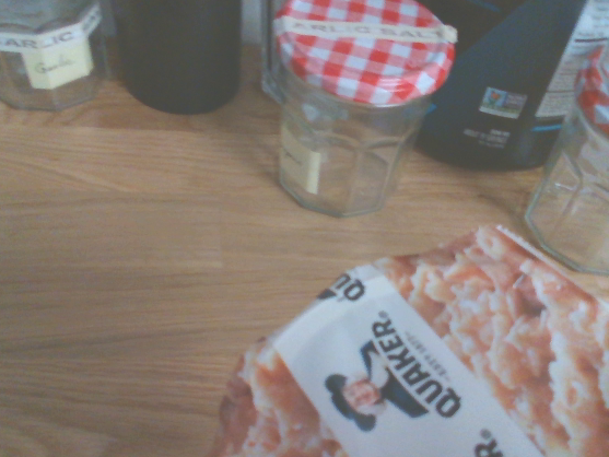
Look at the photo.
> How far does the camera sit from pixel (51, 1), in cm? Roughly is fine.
Approximately 34 cm.
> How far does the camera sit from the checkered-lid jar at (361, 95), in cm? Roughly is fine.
Approximately 29 cm.
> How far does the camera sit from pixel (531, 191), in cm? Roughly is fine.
Approximately 40 cm.
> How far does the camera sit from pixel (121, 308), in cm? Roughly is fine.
Approximately 31 cm.
